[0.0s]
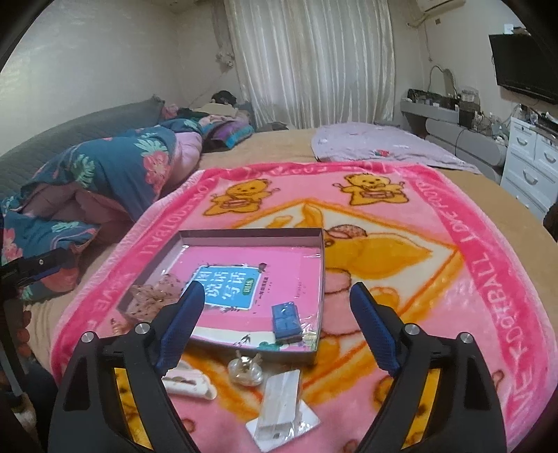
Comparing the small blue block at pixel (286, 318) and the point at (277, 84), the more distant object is the point at (277, 84).
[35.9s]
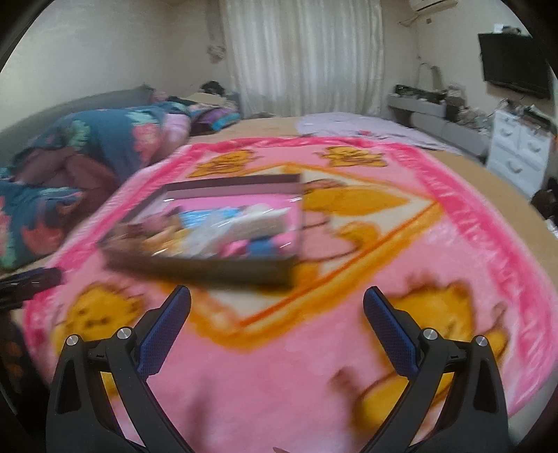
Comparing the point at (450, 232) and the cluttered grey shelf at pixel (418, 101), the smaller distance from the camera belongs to the point at (450, 232).
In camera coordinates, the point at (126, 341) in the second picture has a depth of 5.6 centimetres.
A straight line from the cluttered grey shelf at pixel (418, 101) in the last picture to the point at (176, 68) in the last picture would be 303.1 centimetres long.
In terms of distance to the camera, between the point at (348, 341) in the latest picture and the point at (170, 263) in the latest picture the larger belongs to the point at (170, 263) in the latest picture.
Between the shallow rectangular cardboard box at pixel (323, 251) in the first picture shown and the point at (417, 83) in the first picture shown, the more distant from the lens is the point at (417, 83) in the first picture shown.
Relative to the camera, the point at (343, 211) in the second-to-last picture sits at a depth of 46.9 centimetres.
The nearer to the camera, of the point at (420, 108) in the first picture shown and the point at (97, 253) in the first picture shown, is the point at (97, 253) in the first picture shown.
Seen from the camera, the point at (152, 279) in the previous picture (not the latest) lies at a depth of 34.0 centimetres.
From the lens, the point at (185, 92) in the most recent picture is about 221.8 centimetres away.
